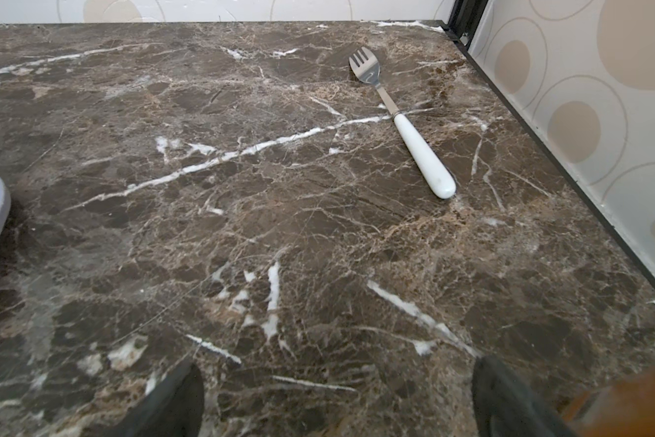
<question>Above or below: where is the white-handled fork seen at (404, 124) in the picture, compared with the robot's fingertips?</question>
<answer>Above.</answer>
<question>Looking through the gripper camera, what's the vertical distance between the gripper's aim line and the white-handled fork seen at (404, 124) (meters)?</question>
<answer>0.009 m up.</answer>
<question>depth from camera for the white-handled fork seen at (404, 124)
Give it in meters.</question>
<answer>0.267 m.</answer>
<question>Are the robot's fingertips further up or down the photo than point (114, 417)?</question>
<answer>Up.</answer>
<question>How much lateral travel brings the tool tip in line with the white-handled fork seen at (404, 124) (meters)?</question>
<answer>0.056 m right.</answer>
